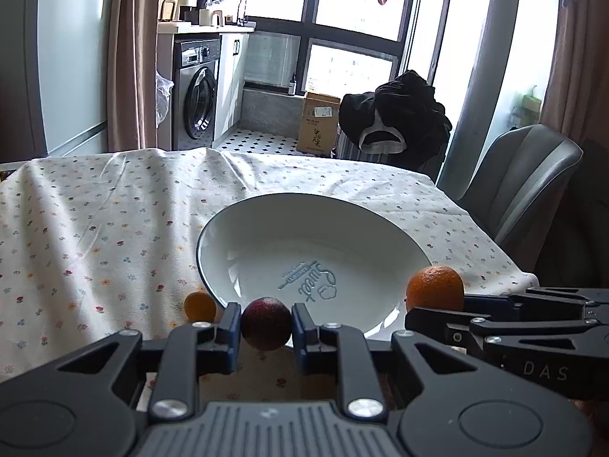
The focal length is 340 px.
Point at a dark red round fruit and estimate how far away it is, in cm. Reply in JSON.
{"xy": [265, 317], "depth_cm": 13.4}
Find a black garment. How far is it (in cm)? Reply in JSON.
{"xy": [405, 103], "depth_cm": 111.2}
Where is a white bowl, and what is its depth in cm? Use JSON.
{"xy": [322, 252], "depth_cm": 33.3}
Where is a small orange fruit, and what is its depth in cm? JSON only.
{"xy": [434, 287], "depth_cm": 18.1}
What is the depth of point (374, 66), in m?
2.504
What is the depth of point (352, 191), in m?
0.472
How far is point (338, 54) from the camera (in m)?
2.520
